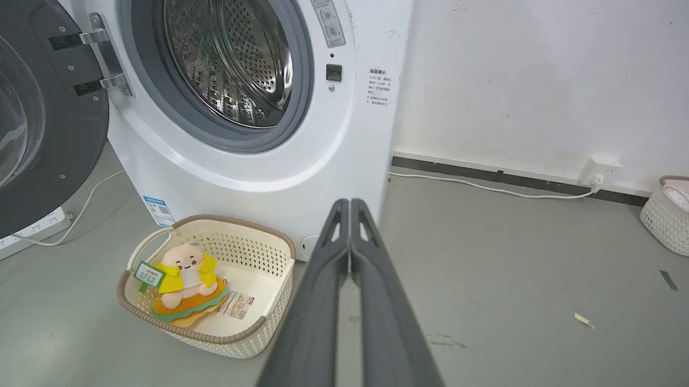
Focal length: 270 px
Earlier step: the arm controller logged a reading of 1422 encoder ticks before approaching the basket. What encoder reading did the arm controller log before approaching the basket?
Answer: 1422 encoder ticks
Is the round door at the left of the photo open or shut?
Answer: The round door is open.
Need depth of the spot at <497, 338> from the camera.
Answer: Roughly 54.6 centimetres.
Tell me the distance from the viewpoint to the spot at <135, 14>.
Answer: Roughly 39.9 centimetres.
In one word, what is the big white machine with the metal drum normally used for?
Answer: Laundry
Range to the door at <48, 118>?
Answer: Roughly 39.3 centimetres.
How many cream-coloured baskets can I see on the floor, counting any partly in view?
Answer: Two baskets
